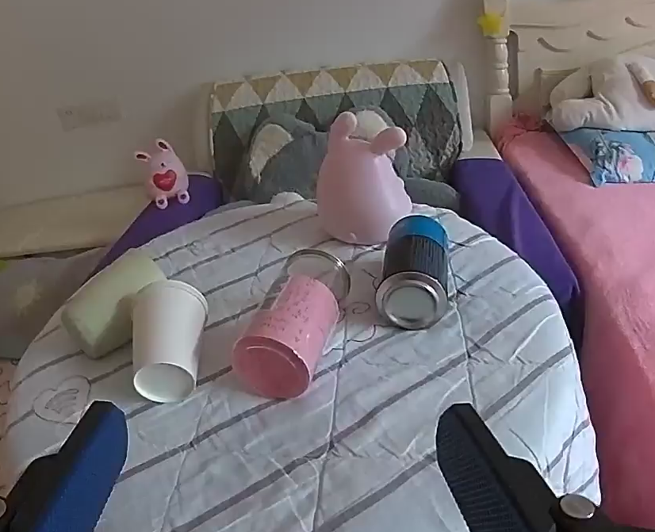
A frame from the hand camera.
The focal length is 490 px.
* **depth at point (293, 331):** 38 cm
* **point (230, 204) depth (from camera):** 117 cm
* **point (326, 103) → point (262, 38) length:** 32 cm
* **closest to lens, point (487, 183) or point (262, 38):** point (487, 183)
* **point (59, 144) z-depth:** 156 cm
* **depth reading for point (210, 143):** 129 cm
